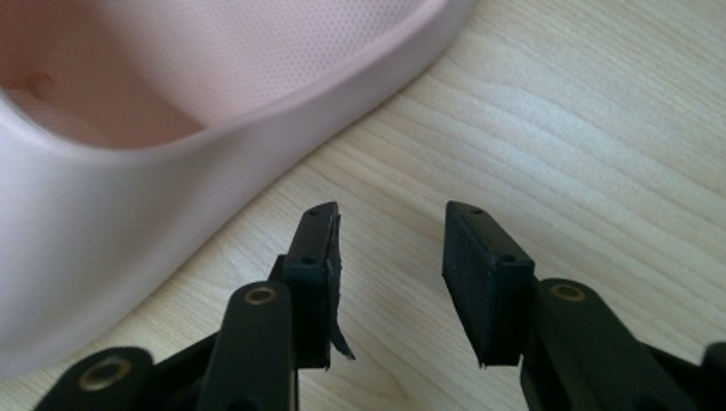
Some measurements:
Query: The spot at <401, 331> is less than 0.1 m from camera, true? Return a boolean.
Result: false
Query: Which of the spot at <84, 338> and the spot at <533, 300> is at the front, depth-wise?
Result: spot at <533, 300>
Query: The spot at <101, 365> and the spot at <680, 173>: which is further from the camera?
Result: spot at <680, 173>
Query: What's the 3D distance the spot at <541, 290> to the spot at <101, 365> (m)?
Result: 0.076
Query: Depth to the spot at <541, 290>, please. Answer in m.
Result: 0.070
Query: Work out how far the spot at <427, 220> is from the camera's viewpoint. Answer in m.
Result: 0.149
